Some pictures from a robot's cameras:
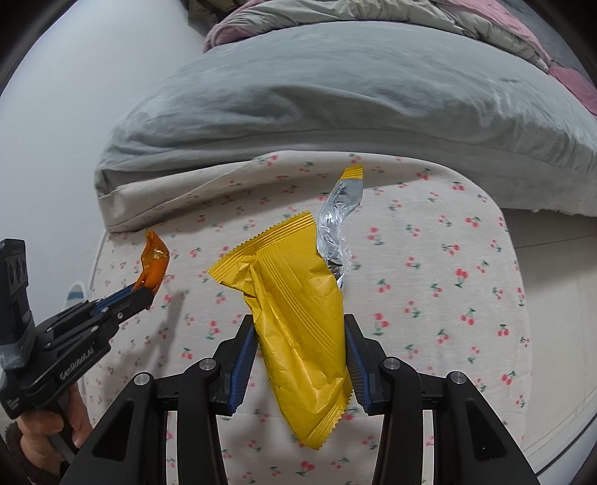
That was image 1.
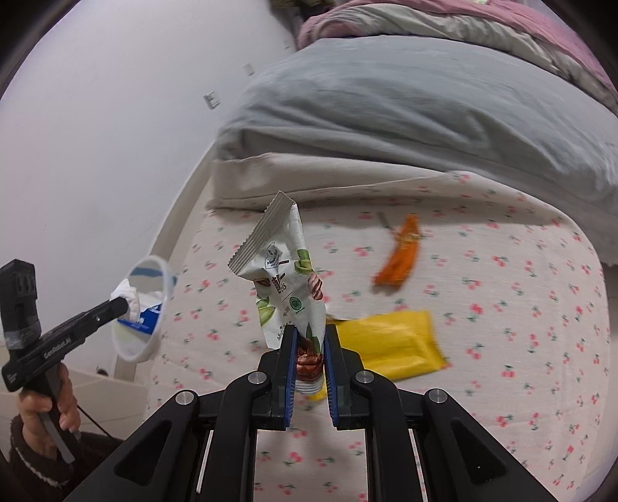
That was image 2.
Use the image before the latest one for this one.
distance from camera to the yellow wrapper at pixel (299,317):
10.1 cm.
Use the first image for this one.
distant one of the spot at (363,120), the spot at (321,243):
The spot at (363,120).
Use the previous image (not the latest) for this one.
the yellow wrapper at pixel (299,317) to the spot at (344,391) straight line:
4.1 cm.
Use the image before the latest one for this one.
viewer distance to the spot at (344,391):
9.2 cm.
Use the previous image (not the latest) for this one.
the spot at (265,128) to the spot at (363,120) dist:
9.6 cm.
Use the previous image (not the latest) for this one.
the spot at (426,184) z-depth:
20.7 cm.
